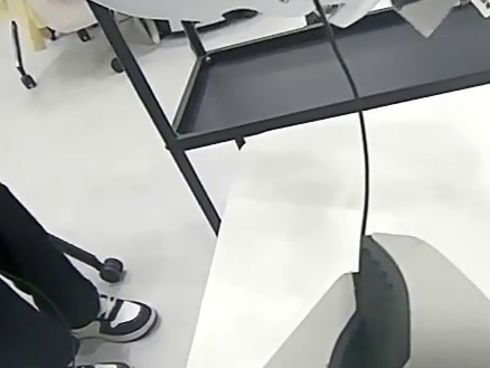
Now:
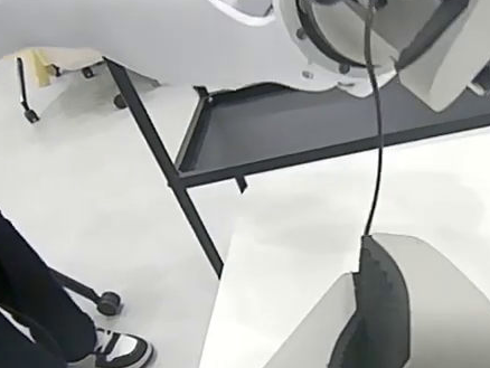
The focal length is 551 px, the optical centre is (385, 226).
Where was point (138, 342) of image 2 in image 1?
[141, 308]
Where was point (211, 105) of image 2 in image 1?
[209, 65]
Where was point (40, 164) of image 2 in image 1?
[38, 130]
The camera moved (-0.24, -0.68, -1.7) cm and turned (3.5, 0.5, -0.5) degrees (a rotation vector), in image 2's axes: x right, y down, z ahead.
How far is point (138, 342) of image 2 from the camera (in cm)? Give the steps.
Match in image 1: (141, 308)
Lens distortion: small
With the camera's turn undone = (141, 308) rotated by (-3.5, -0.5, 0.5) degrees = (132, 341)
Parallax in x = 132 - 138 = -6 px, too small to triangulate
Estimated depth ≈ 97.0 cm
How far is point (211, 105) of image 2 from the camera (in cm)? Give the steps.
Match in image 1: (209, 65)
Lens distortion: small
With the camera's turn undone = (209, 65) rotated by (-3.5, -0.5, 0.5) degrees = (208, 99)
Parallax in y = 99 - 105 = -6 px, too small to triangulate
Estimated depth ≈ 100.9 cm
